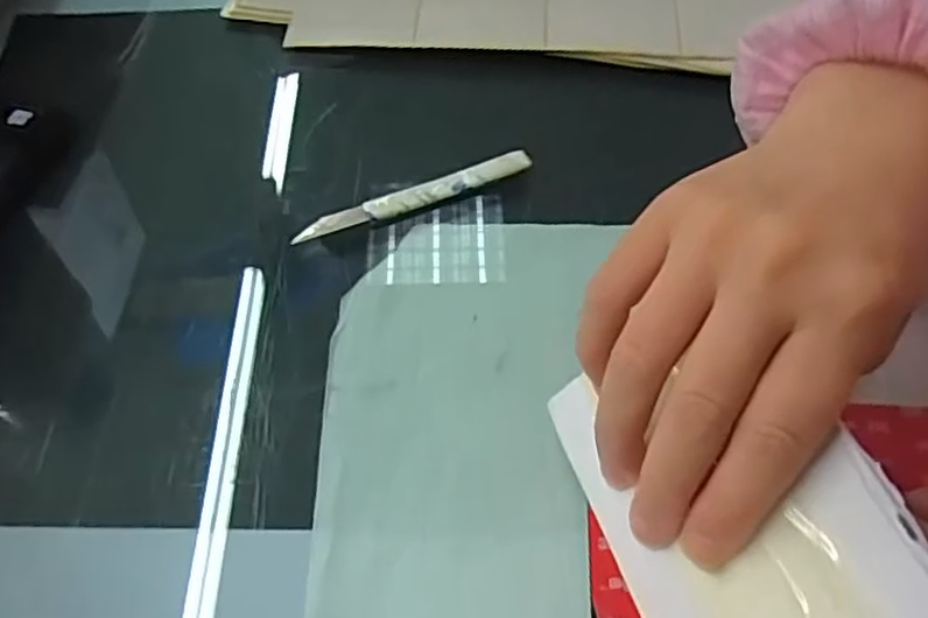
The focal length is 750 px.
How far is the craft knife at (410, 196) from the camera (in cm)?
32.9
